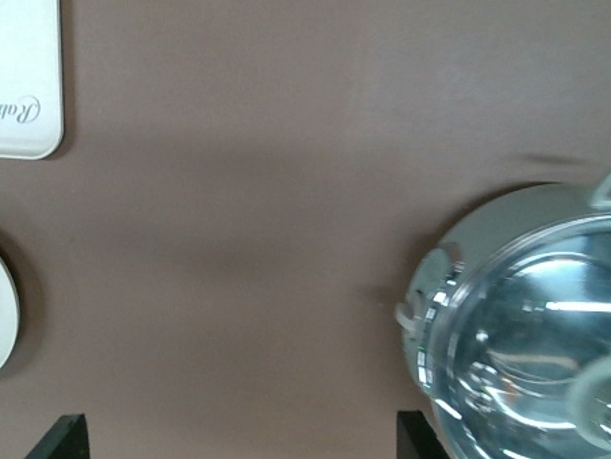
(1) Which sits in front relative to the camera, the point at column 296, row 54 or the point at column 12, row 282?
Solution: The point at column 296, row 54 is nearer.
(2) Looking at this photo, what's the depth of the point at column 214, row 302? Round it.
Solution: It's about 53 centimetres away.
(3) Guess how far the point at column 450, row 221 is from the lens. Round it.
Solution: It's about 49 centimetres away.
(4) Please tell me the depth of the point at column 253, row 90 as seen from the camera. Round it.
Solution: Maybe 48 centimetres.
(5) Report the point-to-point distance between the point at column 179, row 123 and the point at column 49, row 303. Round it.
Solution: Looks like 25 centimetres.
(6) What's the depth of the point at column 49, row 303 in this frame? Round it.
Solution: Its depth is about 56 centimetres.
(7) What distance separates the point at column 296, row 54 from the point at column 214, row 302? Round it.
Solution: Looks like 25 centimetres.
